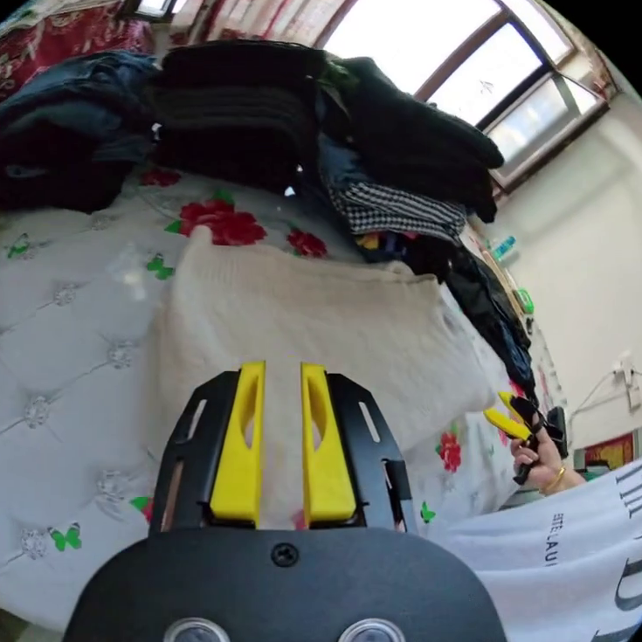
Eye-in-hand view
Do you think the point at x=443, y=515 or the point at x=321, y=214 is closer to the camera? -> The closer one is the point at x=443, y=515.
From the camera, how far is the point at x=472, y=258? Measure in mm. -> Roughly 1064 mm from the viewpoint.
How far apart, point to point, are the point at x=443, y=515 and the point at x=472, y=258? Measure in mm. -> About 1097 mm, straight-line.
